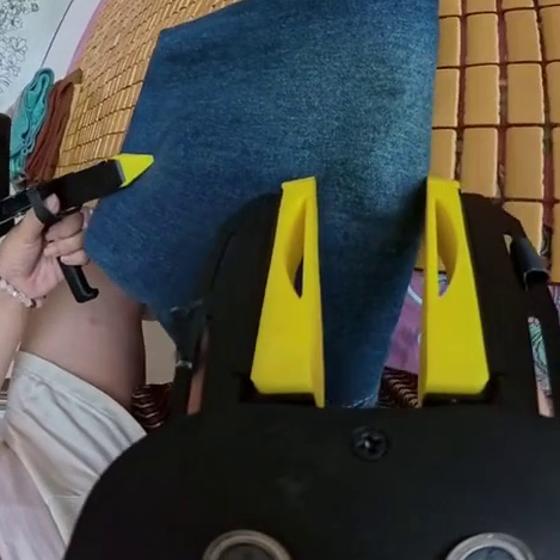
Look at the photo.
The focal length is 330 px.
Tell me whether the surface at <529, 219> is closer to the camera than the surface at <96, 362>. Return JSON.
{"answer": true}

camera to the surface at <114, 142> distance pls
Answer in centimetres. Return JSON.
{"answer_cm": 53.0}

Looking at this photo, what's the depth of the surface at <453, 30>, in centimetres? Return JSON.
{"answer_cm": 15.9}

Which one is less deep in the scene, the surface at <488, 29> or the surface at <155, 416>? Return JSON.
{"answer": "surface at <488, 29>"}

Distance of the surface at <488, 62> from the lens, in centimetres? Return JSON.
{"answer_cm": 14.6}

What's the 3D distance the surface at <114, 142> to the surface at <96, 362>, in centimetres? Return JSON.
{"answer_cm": 34.9}

